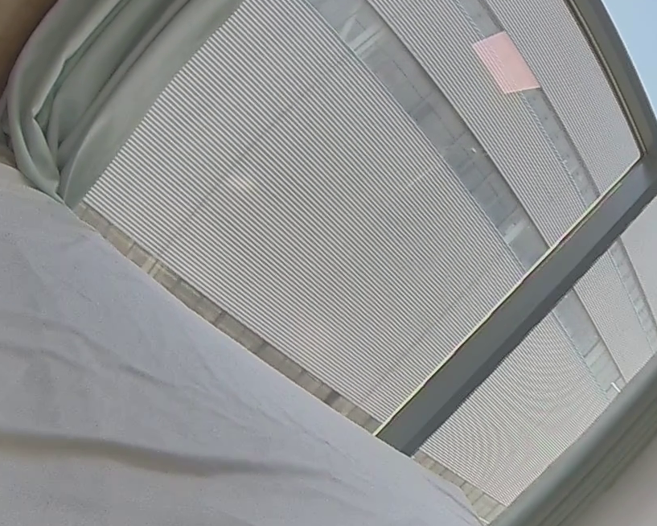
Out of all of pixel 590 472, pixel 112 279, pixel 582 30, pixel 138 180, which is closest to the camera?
pixel 112 279

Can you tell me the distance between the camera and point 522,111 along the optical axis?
53.29 inches

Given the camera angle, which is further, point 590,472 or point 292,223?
point 590,472

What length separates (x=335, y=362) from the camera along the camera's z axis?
4.622 feet

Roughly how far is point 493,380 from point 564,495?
749mm

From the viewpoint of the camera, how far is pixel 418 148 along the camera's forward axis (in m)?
1.315

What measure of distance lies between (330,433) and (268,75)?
0.987m

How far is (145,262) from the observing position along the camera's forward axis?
1204 mm

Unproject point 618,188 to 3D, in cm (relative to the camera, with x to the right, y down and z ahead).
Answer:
(115.0, -36.8, 147.3)

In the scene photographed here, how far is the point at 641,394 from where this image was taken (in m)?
1.484

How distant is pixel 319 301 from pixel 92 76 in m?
0.877

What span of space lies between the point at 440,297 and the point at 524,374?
1.604ft

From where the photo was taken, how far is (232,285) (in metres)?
1.284

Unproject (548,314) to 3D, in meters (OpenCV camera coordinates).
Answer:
(0.835, 0.172, 1.452)

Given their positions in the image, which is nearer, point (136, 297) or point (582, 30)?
point (136, 297)

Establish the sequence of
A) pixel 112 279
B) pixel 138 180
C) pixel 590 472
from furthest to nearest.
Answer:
pixel 590 472 > pixel 138 180 > pixel 112 279

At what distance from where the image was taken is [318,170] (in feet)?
4.154

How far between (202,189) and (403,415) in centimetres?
103.2

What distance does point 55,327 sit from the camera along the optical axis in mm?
588

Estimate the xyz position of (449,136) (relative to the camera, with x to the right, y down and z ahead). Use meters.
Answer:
(0.372, -0.420, 1.324)

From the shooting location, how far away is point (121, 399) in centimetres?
56.5

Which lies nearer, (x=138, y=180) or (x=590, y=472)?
(x=138, y=180)

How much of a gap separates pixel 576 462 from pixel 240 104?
1.890m
